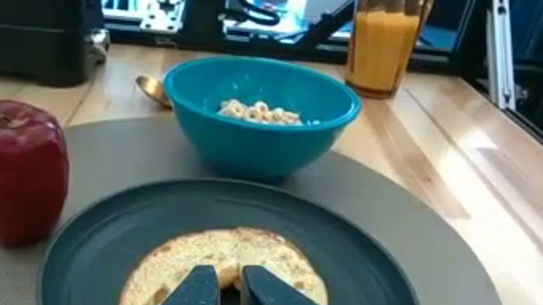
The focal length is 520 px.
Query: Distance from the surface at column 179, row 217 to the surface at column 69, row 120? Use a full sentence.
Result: The distance from the surface at column 69, row 120 to the surface at column 179, row 217 is 8.0 in.
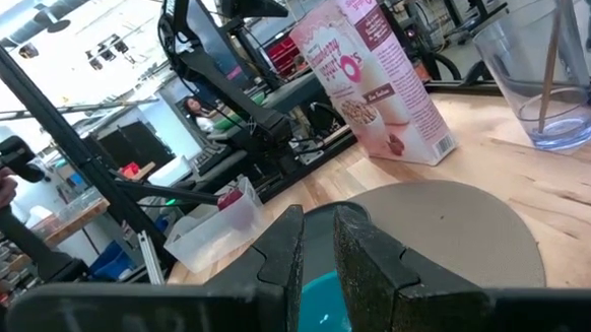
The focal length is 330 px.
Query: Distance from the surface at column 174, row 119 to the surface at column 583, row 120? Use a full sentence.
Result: The distance from the surface at column 583, row 120 to the surface at column 174, row 119 is 200.5 in.
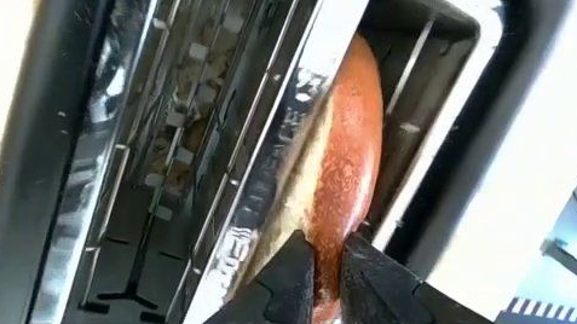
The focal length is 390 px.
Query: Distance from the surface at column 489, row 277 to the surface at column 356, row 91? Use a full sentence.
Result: The distance from the surface at column 356, row 91 to the surface at column 489, row 277 is 12.8 in.
